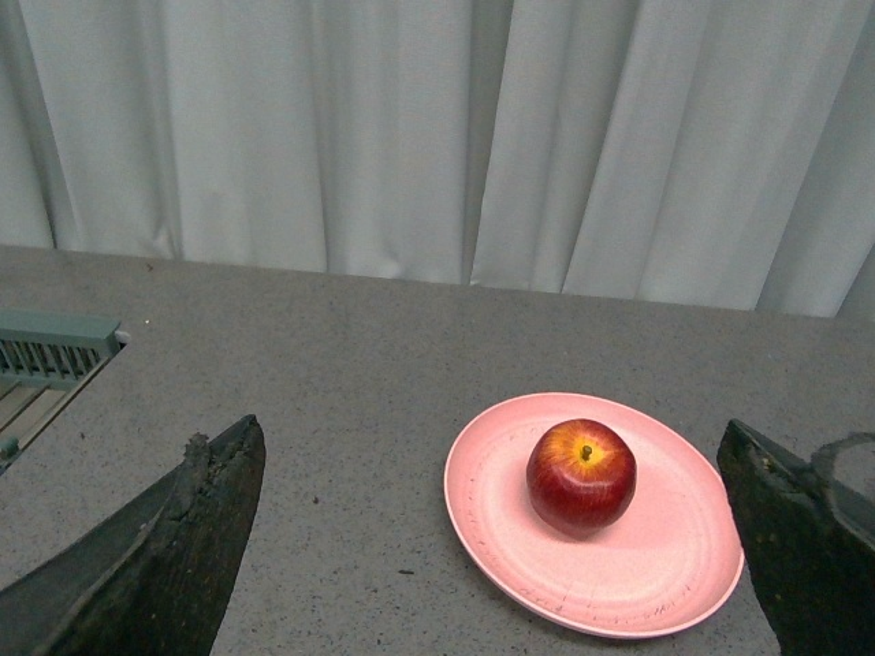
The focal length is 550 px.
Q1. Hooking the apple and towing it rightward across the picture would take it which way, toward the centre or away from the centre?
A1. away from the centre

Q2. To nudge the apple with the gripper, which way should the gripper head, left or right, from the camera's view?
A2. right

